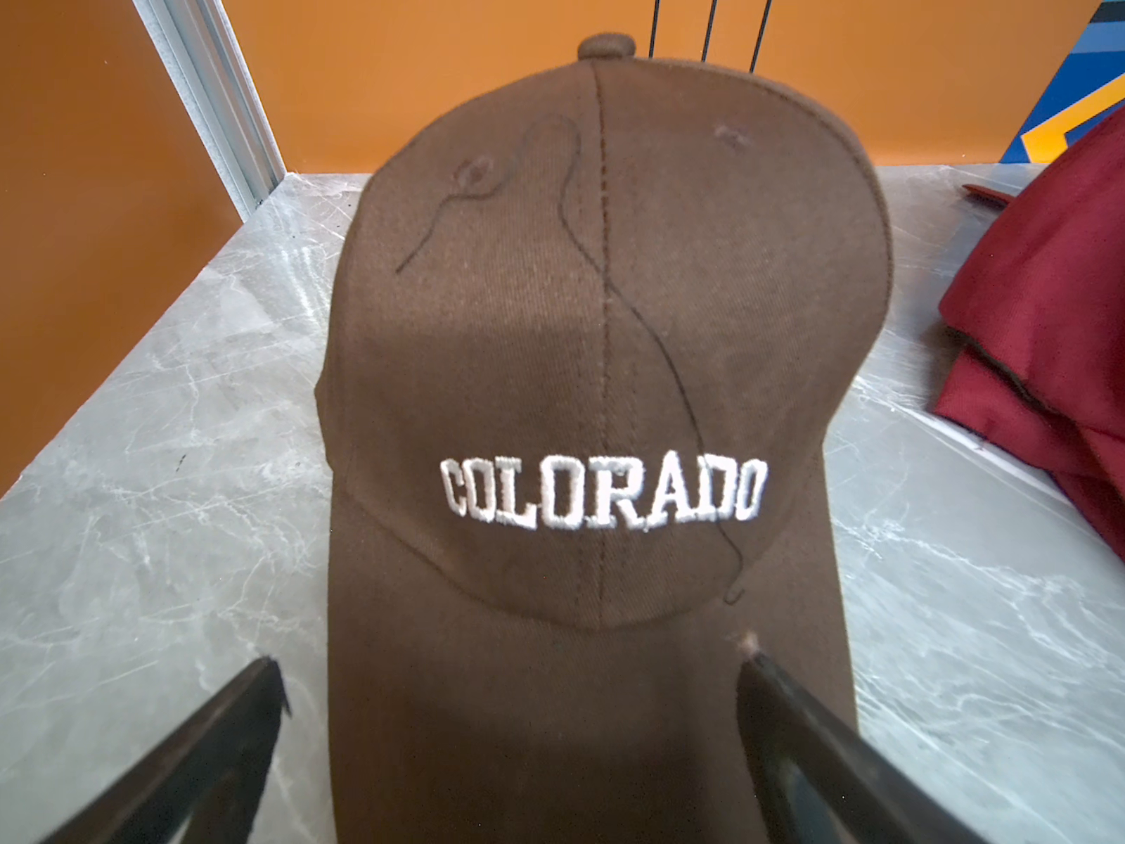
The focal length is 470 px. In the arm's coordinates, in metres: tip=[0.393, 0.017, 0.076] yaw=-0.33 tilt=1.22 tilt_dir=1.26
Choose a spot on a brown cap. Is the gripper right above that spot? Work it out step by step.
Brown cap: pixel (609, 306)
Going straight down, the gripper lands at: (518, 712)
Gap right in the picture ≈ 0.020 m
Gap up in the picture ≈ 0.045 m
Picture right, in the arm's axes = (cos(yaw), sin(yaw)) = (cos(-0.33), sin(-0.33)) = (0.946, -0.324)
Picture up, in the arm's axes = (-sin(yaw), cos(yaw)) = (0.324, 0.946)
Move = gap right × picture right + gap up × picture up = 0.020 × (0.946, -0.324) + 0.045 × (0.324, 0.946) = (0.034, 0.036) m
New position = tip + move = (0.393, 0.017) + (0.034, 0.036) = (0.427, 0.053) m
Length of the move = √(0.034² + 0.036²) = 0.050 m
Lined up (within 0.02 m)? 0.050 ≥ 0.02, so no
